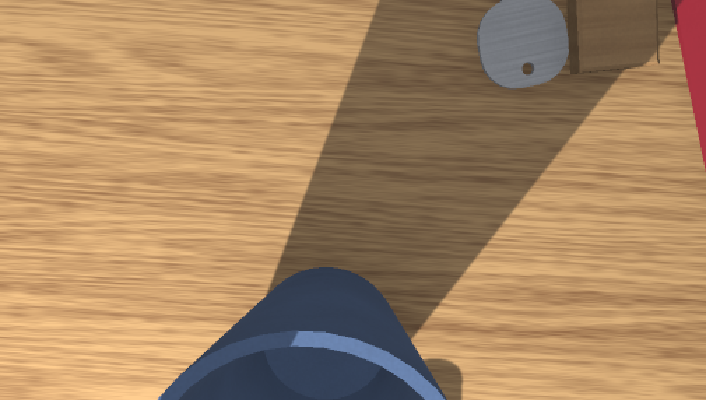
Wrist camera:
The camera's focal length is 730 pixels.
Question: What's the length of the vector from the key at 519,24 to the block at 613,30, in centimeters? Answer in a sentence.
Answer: Measured in 3D, the distance from the key at 519,24 to the block at 613,30 is 2.8 cm.

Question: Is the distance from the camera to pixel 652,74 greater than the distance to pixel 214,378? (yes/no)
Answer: yes

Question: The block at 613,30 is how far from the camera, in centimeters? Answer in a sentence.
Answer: As far as I can tell, the block at 613,30 is 22.6 cm from the camera.

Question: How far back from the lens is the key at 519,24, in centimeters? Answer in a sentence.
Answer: The estimated depth of the key at 519,24 from the camera is 23.5 cm.

